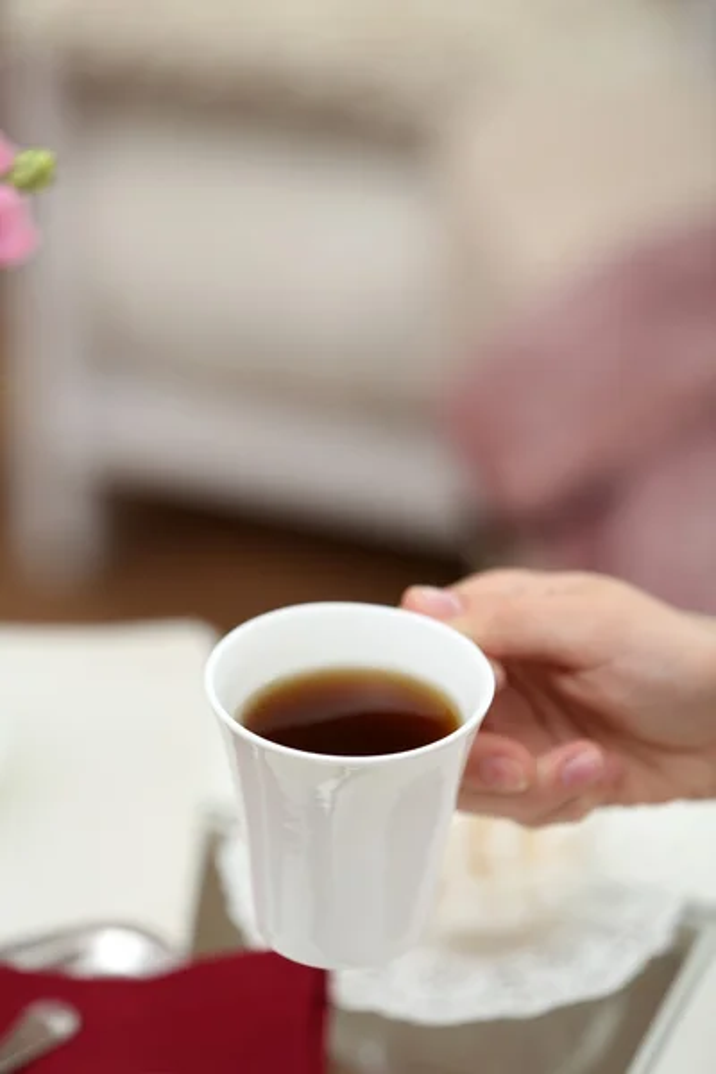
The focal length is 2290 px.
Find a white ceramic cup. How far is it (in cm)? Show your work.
Pixel: (346, 808)
Opposite edges: (342, 965), (349, 604)
Span in pixels = sqrt((349 - 342)**2 + (965 - 604)**2) = 361 px
Physical span ~ 11.2 cm
Distance = focal length * physical span / span in pixels = 2290 * 11.2 / 361 = 71.0 cm
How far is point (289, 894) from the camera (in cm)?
71.2
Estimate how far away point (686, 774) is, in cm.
86.8
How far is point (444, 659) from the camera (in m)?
0.739
